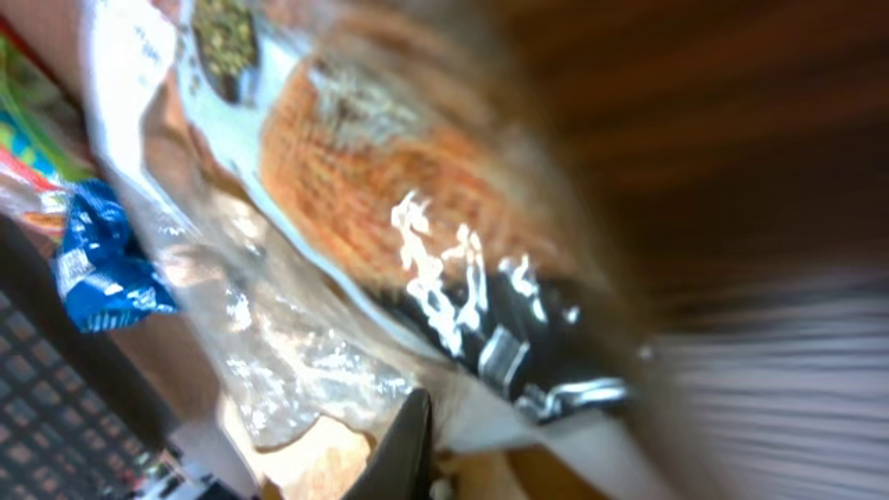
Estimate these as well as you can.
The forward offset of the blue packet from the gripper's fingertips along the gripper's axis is 7.9 centimetres.
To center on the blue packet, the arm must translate left.
